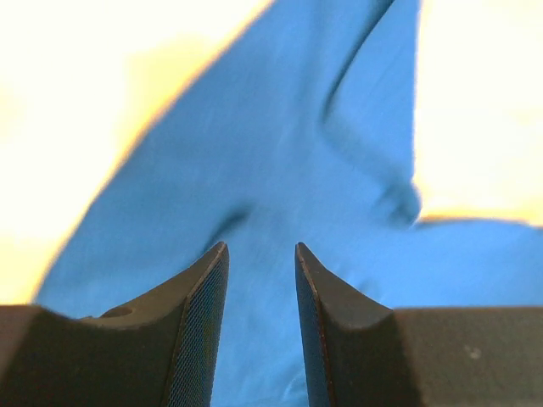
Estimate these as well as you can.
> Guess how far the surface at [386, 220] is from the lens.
It's about 26.7 centimetres away.
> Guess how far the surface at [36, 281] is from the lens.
It's about 19.9 centimetres away.
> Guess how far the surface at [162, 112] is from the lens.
It's about 18.5 centimetres away.
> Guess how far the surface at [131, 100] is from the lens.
It's about 17.8 centimetres away.
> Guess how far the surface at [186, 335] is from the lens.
It's about 7.7 centimetres away.
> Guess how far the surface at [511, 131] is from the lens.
It's about 27.4 centimetres away.
